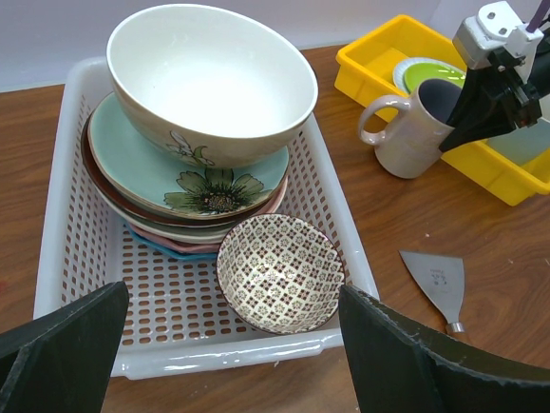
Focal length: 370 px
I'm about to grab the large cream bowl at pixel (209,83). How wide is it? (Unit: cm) 17.9 cm.
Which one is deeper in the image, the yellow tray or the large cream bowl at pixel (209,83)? The yellow tray.
